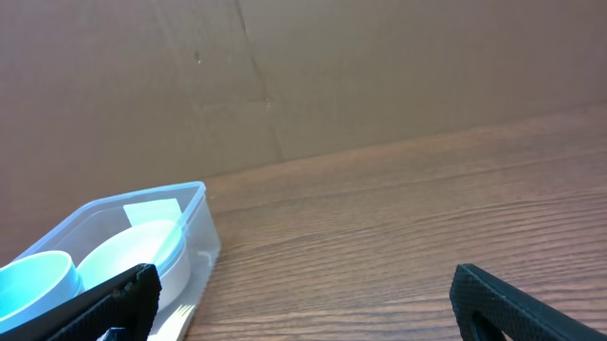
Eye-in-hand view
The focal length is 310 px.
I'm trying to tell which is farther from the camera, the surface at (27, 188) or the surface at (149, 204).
the surface at (27, 188)
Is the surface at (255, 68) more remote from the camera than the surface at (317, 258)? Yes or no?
yes
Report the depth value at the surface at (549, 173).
405 mm
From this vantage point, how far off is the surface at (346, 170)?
551 mm
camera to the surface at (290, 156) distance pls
641 mm
